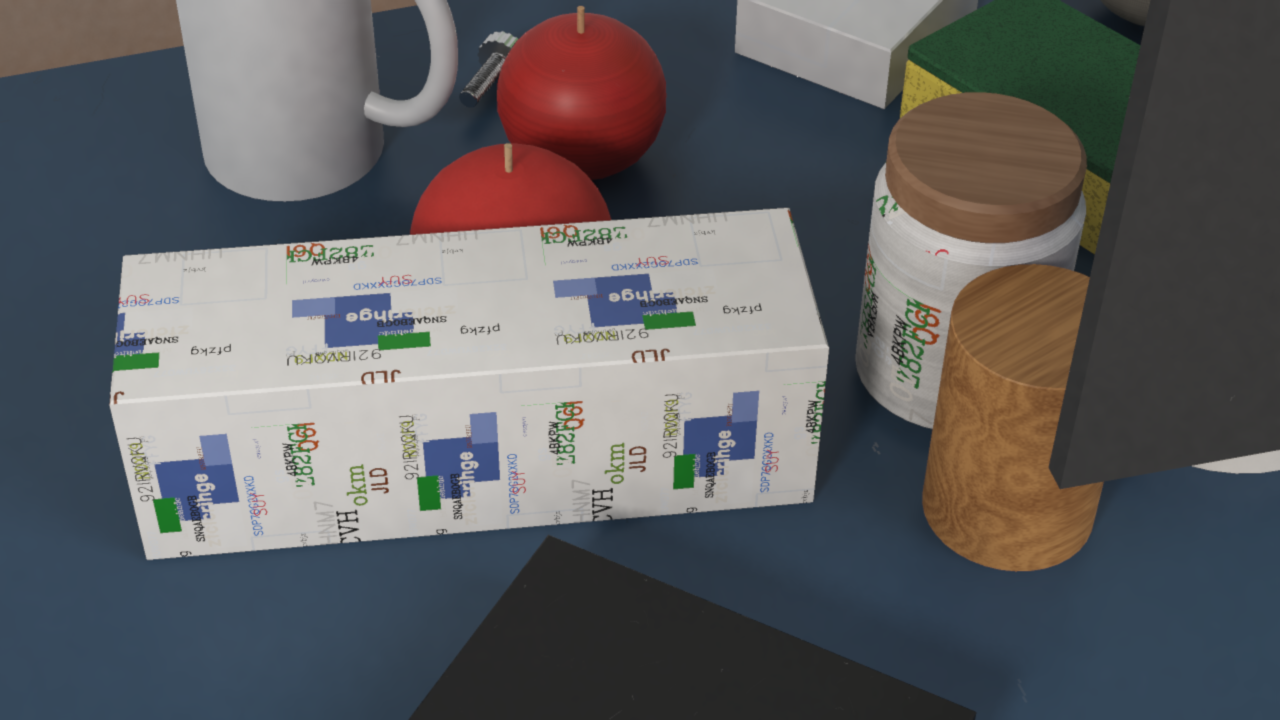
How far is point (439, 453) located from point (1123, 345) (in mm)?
215

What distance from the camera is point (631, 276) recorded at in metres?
0.620

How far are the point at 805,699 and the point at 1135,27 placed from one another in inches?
16.01

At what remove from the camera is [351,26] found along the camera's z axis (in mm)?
721

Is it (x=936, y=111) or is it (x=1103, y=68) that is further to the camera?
(x=1103, y=68)

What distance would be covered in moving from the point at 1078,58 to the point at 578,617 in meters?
0.320

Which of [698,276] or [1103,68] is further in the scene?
[1103,68]

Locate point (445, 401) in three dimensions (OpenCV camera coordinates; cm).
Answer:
(-5.7, 1.2, 59.4)

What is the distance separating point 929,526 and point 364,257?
0.197 meters

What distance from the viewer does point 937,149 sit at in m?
0.621

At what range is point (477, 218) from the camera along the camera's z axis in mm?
656

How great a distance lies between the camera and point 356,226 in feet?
2.441

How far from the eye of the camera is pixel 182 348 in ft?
1.950

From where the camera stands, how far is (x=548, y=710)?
0.549m

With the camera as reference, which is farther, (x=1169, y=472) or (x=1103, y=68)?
(x=1103, y=68)

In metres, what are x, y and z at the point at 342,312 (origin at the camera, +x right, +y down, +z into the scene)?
(-0.090, -0.014, 0.606)

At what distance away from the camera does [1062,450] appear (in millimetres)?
522
